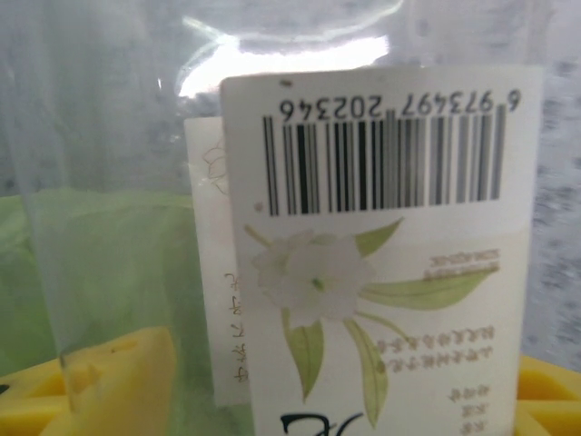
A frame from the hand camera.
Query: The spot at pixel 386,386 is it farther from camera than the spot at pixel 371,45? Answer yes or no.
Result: No.
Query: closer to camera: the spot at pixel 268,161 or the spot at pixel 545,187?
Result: spot at pixel 268,161
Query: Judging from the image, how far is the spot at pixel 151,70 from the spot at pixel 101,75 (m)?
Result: 0.048
